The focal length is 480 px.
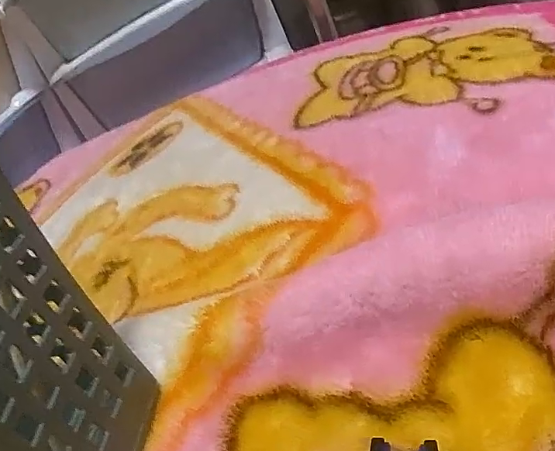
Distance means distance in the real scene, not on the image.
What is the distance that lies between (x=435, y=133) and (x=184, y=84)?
550mm

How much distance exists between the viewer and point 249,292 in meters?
0.19

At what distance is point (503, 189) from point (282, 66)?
1.201ft

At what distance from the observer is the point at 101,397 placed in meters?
0.16

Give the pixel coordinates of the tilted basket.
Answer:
(12, 340)

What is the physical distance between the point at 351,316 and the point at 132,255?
0.18m

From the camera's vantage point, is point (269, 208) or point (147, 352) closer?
point (147, 352)

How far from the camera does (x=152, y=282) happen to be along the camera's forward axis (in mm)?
263

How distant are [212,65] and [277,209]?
537 millimetres

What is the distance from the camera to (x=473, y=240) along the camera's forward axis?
0.16 metres

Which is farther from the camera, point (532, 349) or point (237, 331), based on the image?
point (237, 331)

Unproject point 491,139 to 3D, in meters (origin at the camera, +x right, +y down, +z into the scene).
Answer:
(0.110, -0.050, 0.235)

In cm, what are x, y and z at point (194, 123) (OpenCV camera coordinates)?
(-8.5, -10.3, 46.8)

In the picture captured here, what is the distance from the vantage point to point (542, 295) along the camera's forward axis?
0.14 m

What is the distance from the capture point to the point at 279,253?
229 millimetres

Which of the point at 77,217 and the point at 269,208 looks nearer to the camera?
the point at 269,208

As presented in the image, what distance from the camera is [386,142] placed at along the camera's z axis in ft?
0.90

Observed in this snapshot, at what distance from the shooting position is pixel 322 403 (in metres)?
0.15
